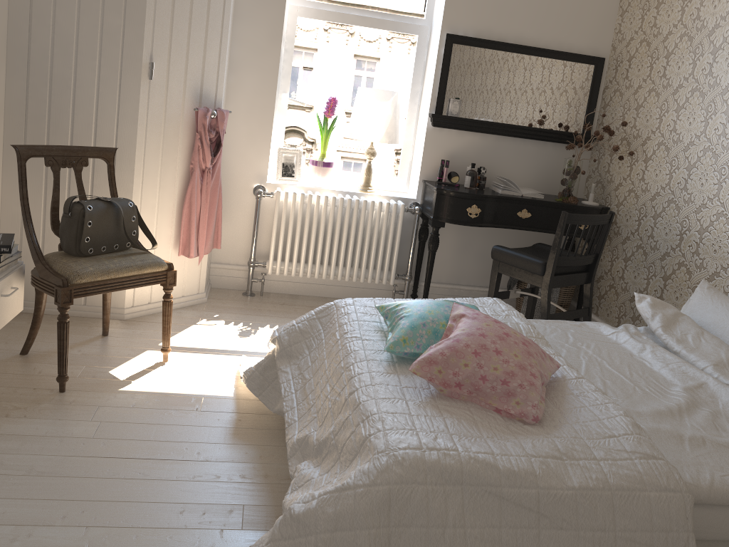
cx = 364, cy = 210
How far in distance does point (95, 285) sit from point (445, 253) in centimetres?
229

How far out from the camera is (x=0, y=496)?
1805mm

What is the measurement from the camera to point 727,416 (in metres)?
1.83

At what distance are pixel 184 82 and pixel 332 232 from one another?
1304 mm

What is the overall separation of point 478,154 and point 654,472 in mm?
2790

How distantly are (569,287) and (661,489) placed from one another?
277 centimetres

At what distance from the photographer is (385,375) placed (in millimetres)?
1757

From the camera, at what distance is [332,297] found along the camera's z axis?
404 cm

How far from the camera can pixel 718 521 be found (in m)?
1.46

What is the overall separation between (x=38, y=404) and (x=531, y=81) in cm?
320

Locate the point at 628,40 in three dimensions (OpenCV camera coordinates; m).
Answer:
(1.61, -1.04, 3.83)

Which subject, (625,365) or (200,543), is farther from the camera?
(625,365)

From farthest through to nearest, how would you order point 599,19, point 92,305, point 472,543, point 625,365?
point 599,19 → point 92,305 → point 625,365 → point 472,543

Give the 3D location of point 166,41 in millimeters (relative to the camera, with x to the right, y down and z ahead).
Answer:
(-979, -835, 3112)

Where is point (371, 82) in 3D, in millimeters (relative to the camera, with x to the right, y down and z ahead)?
(49, -829, 4097)

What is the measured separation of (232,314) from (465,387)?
2.11 meters

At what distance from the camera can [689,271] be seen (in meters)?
3.08

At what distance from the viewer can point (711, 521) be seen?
1.46m

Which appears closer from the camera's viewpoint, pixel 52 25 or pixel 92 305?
pixel 52 25

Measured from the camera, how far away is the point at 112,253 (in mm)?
2648

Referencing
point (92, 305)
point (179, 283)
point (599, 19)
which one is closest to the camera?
point (92, 305)

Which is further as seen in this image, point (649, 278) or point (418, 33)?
point (418, 33)

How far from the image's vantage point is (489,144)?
4.02 m
